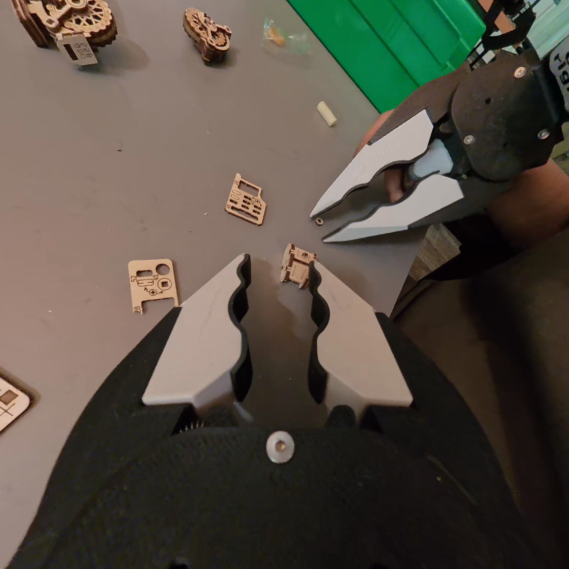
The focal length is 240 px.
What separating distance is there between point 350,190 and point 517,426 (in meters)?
0.19

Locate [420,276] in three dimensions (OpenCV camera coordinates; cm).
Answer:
(88.6, -4.9, 155.7)

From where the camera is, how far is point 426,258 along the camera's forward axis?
5.435ft

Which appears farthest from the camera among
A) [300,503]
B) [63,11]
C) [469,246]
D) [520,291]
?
[469,246]

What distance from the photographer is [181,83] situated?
191 millimetres

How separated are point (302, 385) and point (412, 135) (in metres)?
0.19

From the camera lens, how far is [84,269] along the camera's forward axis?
0.12 m

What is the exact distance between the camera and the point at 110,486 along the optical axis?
45 millimetres

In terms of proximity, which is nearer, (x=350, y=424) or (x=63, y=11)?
(x=350, y=424)

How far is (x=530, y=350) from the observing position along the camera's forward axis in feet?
0.54

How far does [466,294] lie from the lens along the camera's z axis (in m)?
0.25

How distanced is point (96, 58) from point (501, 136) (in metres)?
0.28

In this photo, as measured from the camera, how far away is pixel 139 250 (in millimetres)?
137

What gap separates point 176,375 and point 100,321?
7.9 cm

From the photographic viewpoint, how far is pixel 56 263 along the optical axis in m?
0.12

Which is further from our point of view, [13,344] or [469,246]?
[469,246]

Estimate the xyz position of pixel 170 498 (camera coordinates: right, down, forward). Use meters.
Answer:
(-0.021, 0.039, 0.043)

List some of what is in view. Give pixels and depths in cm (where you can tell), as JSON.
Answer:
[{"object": "ring", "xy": [318, 220]}, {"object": "green bin", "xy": [385, 46], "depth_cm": 28.8}, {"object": "grey table", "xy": [123, 172], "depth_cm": 14.8}, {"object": "small wooden assembly", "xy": [295, 270], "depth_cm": 16.9}]
